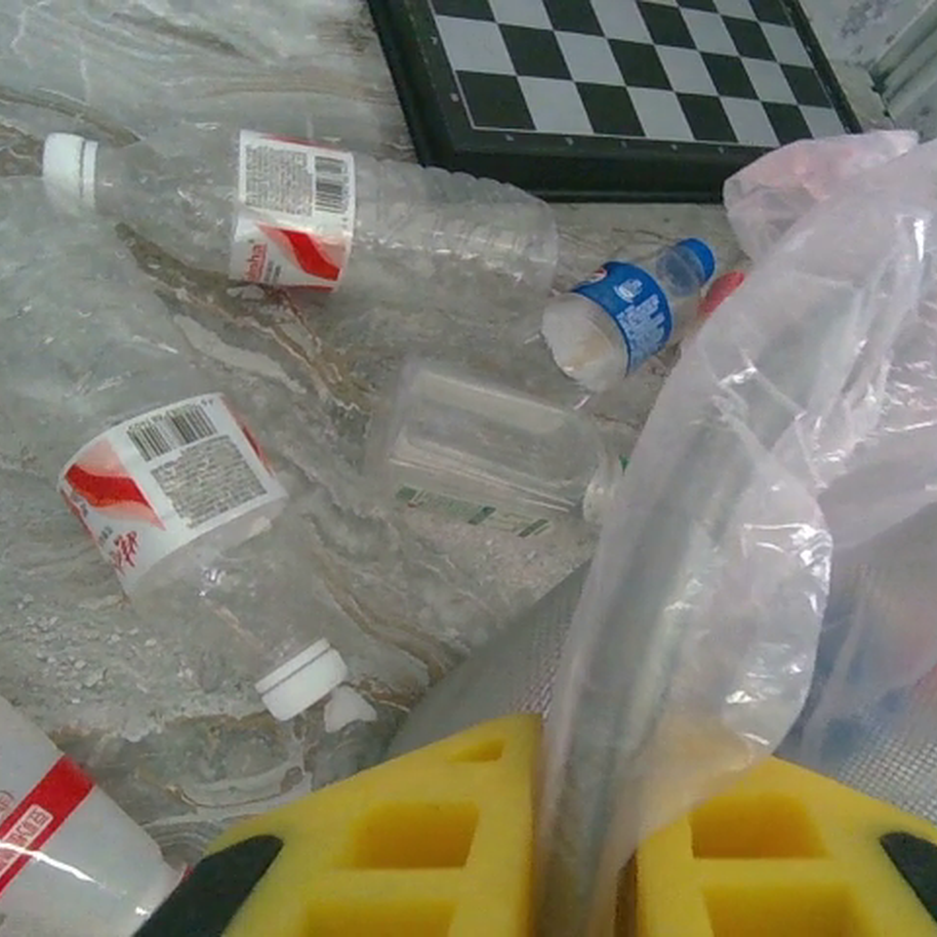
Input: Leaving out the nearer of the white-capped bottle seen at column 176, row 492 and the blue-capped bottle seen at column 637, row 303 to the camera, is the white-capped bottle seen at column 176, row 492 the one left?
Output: no
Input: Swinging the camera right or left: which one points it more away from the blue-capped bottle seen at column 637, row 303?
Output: left
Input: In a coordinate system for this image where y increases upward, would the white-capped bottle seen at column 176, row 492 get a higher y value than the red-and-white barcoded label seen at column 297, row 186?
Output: no
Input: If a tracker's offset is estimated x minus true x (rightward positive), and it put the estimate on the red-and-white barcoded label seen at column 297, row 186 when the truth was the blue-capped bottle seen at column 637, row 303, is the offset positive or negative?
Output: negative
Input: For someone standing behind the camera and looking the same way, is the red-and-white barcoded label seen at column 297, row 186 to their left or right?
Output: left
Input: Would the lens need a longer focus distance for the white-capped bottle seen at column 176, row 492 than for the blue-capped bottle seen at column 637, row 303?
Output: no
